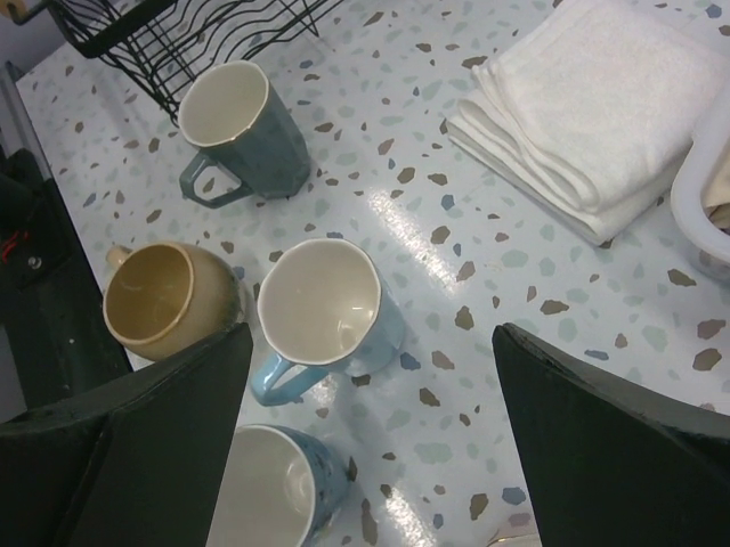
- Which side edge, right or left, could the tan mug @ column 171, row 295 reach only after the longer sideways trip?
= right
- The dish rack @ column 161, row 42 gets reached by a sideways scan starting at the image centre if the scan goes which way, left or right?
= left
- Which way, left or right, should the dish rack @ column 161, row 42 be pushed, as seen from the camera, to bring it to the middle of the picture?
= right
- To slide the grey-teal mug @ column 234, row 116 toward the centre of the photo, which side of it should you push on, right or left?
= left
- Seen from the reverse side of a transparent slide of this photo, which side of the light blue cup @ column 331, row 318 is the tan mug @ column 171, row 295 on: right or left?
= right
